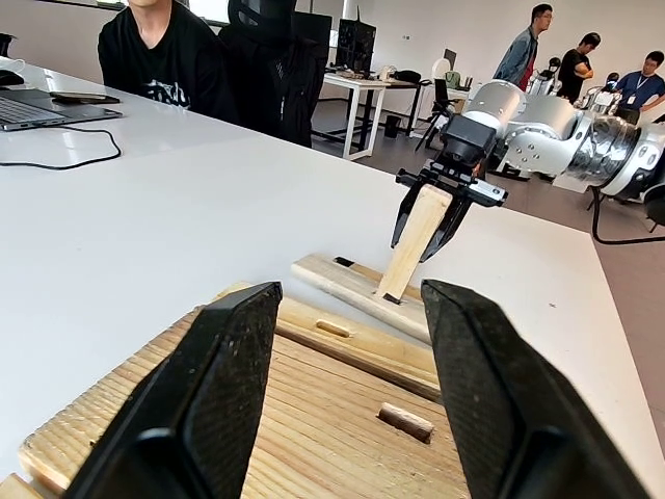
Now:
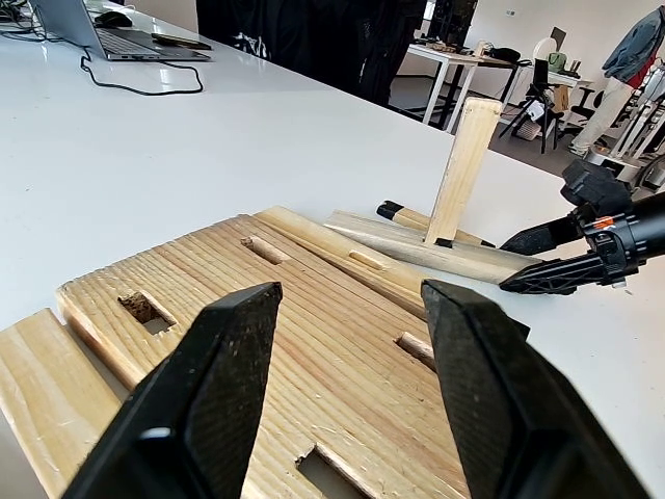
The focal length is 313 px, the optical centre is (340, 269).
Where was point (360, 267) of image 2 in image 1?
[328, 338]
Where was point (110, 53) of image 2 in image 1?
[6, 123]
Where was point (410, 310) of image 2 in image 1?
[383, 375]
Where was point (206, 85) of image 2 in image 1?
[124, 148]
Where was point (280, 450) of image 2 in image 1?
out of view
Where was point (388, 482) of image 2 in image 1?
out of view
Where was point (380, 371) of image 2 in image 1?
[371, 454]
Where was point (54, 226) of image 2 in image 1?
out of view
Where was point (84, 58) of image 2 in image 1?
out of view
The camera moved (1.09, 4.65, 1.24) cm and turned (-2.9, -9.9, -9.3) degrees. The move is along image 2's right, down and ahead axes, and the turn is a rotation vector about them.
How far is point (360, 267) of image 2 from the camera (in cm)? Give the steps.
In image 1: (328, 338)
Lens distortion: small
Without the rotation = (328, 338) rotated by (2.9, 9.9, 9.3) degrees = (372, 323)
Disparity in y = 323 - 267 = 56 px
Pixels from centre = 323 - 269 = 54 px
Depth = (focal length × move down - pixels from centre × move ahead) / disparity = (313 × 4.65 - 54 × 1.24) / 56 = (1455.45 - 66.96) / 56 = 1388.49 / 56 = 24.8 cm
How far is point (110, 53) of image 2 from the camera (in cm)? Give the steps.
In image 1: (6, 123)
Lens distortion: too large to triangulate
Estimated depth ≈ 60.2 cm
